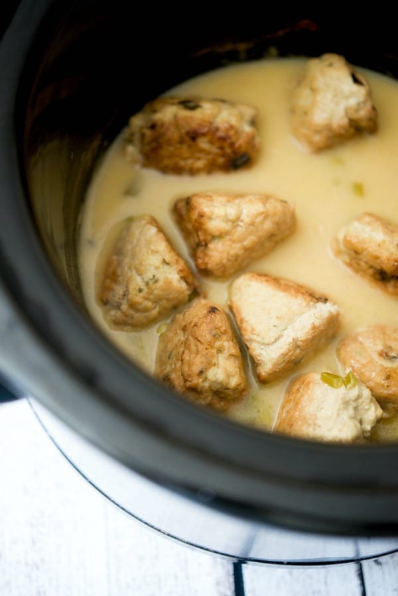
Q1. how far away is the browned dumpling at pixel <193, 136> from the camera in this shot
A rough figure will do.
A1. Roughly 51 cm.

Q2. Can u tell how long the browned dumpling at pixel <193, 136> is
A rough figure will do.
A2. Approximately 6 cm.

